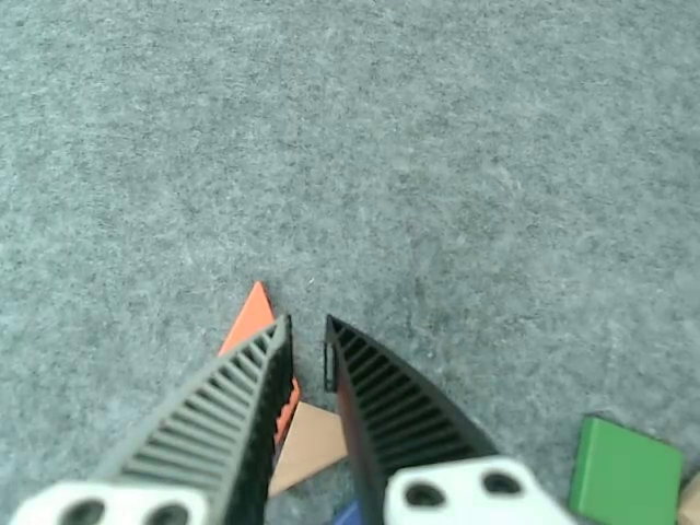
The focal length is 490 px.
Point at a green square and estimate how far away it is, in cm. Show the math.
Location: (623, 481)
Opposite edges: (574, 465), (680, 485)
Apparent size = √((680 - 574)² + (485 - 465)²) = 108 px
Physical size ≈ 3.9 cm
Depth = focal length × physical size / apparent size = 490 × 3.9 / 108 = 17.7 cm
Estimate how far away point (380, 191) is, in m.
0.229
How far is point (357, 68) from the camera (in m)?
0.256
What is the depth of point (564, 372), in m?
0.202
